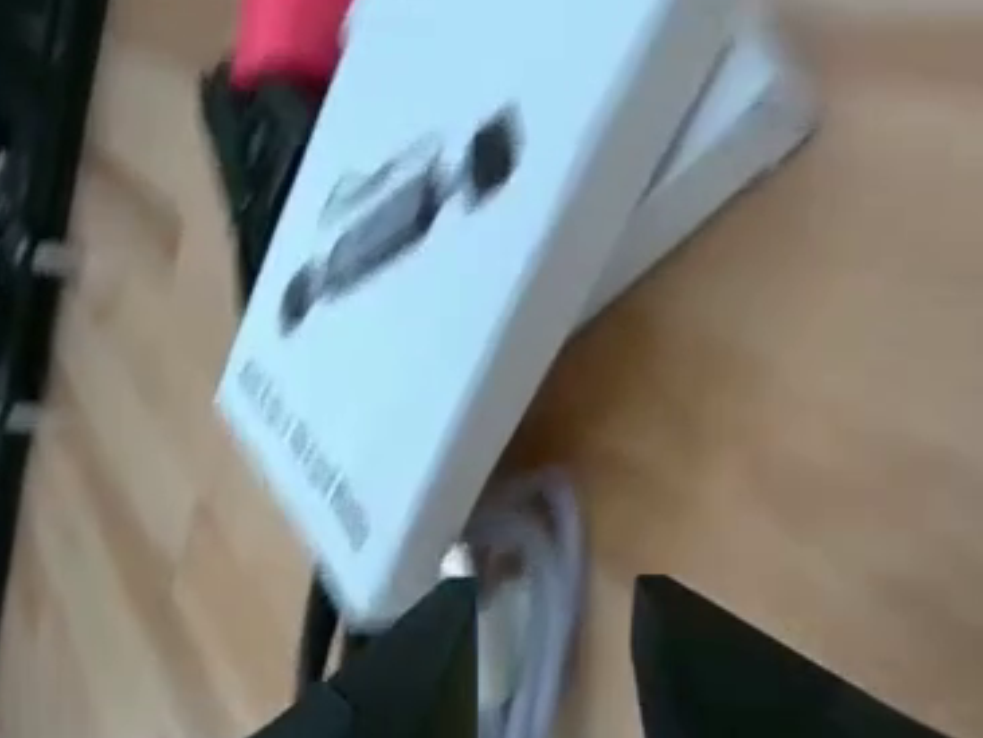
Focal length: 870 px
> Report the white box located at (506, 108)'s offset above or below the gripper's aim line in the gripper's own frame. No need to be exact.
62mm up
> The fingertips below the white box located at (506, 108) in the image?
Yes
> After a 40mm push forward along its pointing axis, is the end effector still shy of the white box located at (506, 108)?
Yes
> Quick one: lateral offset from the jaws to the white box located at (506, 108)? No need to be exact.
7mm to the left
